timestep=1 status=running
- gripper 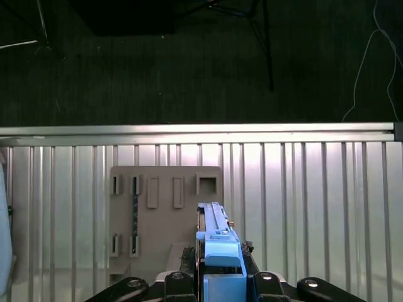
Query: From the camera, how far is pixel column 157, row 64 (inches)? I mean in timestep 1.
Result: As far as I can tell, pixel column 157, row 64 is 50.5 inches from the camera.
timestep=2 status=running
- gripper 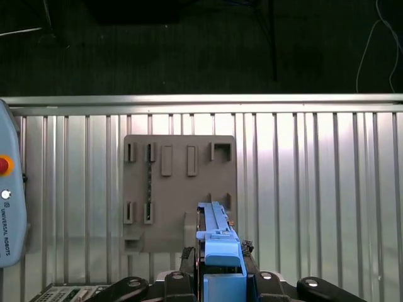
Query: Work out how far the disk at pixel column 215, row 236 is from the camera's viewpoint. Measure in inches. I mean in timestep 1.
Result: The disk at pixel column 215, row 236 lies at roughly 5.6 inches from the camera.
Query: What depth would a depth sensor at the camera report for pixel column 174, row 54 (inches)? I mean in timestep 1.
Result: The camera sees pixel column 174, row 54 at a depth of 50.6 inches.
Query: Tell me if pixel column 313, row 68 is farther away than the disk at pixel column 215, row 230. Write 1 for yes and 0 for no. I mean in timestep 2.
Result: 1
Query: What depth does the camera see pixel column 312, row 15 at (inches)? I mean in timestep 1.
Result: The estimated depth of pixel column 312, row 15 from the camera is 52.2 inches.
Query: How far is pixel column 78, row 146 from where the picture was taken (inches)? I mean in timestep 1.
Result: Along the camera's viewing axis, pixel column 78, row 146 is 18.3 inches out.
